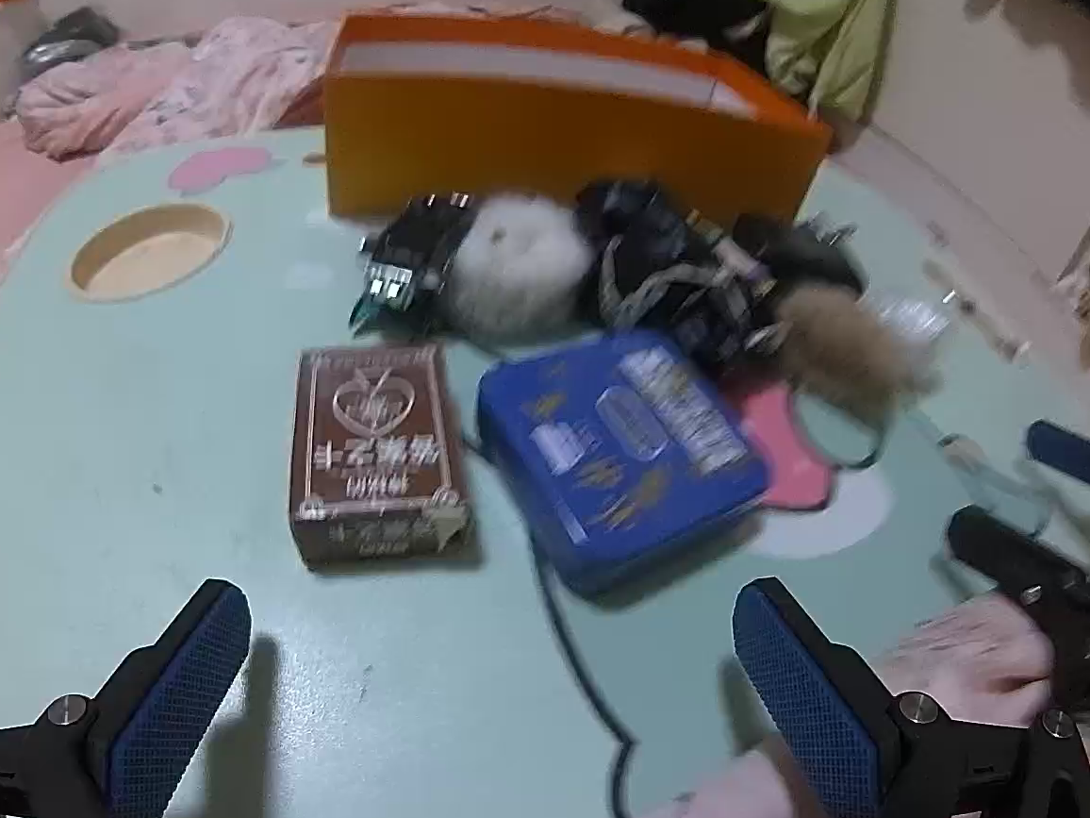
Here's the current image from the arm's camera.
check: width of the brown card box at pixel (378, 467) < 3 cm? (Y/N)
N.
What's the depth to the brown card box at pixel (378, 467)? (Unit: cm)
13.6 cm.
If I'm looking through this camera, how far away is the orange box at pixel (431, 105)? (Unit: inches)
8.2 in.
